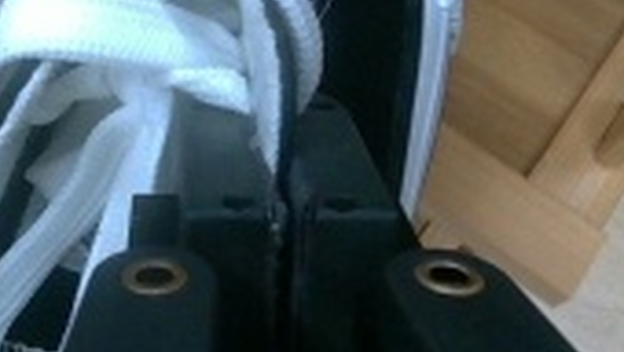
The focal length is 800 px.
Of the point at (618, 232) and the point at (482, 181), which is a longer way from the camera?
point at (618, 232)
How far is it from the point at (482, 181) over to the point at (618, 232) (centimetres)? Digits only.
25.0
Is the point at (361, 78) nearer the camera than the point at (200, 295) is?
no
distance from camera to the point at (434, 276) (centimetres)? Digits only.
7.8
